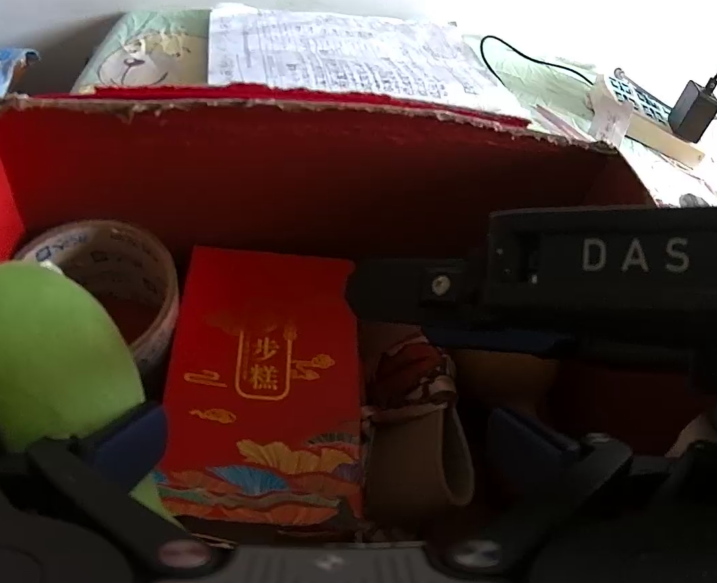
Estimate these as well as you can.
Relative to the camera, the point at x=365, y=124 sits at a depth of 0.20 meters.
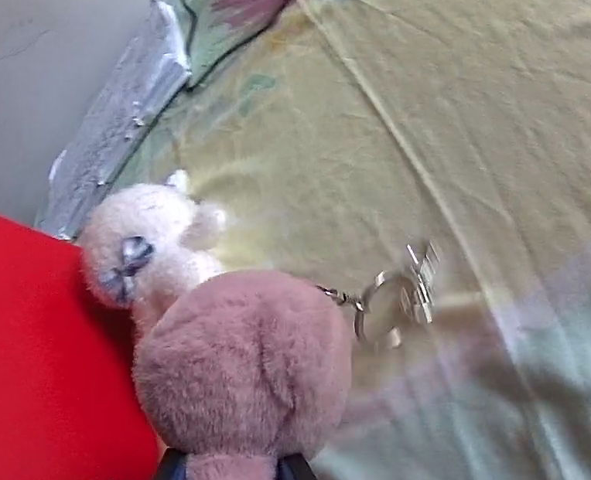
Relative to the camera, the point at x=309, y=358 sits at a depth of 0.14 meters.
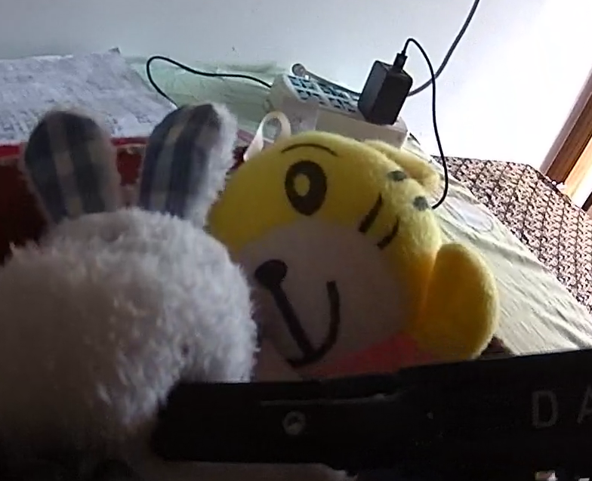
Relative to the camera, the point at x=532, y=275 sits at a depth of 0.59 meters.
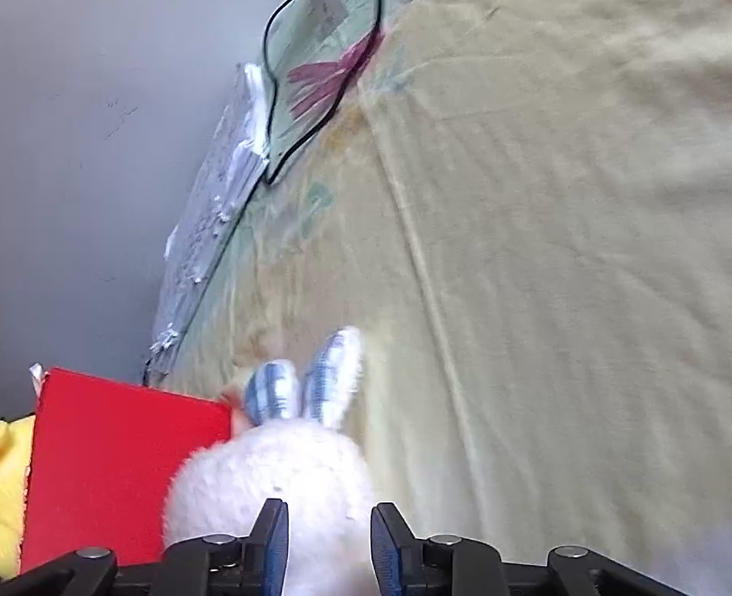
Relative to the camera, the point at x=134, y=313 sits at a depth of 0.90 meters.
